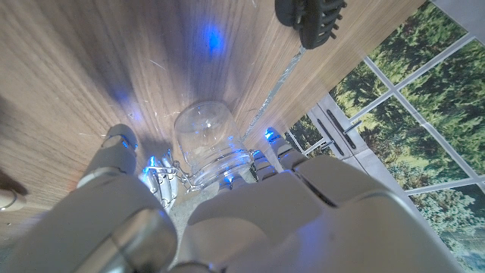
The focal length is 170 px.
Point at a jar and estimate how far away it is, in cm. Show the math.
Position in the image: (204, 144)
Endpoints: (191, 105), (223, 177)
Size in pixels = √((223 - 191)² + (177 - 105)²) = 79 px
Real size ≈ 8.6 cm
Distance = focal length × real size / size in pixels = 170 × 8.6 / 79 = 18.5 cm
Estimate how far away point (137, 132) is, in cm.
19.4
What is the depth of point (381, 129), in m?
0.398
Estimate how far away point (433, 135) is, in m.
0.328
